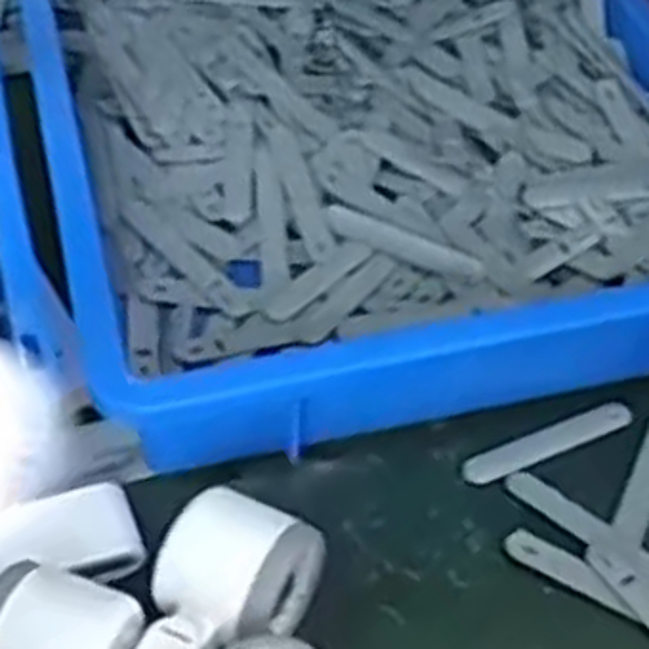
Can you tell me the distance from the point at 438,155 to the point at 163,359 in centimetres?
20.2

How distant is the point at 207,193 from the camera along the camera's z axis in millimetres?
689

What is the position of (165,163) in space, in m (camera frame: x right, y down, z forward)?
(-0.090, -0.091, 0.703)

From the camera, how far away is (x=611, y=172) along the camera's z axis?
0.689 meters

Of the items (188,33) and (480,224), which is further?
(188,33)

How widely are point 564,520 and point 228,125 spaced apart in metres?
0.299

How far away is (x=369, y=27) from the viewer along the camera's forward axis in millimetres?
784

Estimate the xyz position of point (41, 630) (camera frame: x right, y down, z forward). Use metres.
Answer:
(-0.110, 0.119, 0.490)

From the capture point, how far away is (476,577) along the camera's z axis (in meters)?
0.562

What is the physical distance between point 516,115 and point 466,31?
0.263ft

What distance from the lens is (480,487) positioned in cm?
59.5

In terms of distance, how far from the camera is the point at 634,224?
2.202ft

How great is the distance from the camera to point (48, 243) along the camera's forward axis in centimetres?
59.3

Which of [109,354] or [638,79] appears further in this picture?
[638,79]

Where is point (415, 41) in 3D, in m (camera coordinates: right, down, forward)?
(0.058, -0.180, 0.777)

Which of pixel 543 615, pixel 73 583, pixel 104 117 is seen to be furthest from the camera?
pixel 104 117

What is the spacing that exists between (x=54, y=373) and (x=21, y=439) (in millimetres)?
177

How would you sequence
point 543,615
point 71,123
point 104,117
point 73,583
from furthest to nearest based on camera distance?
point 104,117 → point 71,123 → point 543,615 → point 73,583

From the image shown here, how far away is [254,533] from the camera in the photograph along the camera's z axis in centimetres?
52.0

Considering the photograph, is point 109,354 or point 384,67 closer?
point 109,354

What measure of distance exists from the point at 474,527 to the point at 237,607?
12.8 cm

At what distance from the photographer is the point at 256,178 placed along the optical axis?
2.278ft

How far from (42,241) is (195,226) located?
107mm
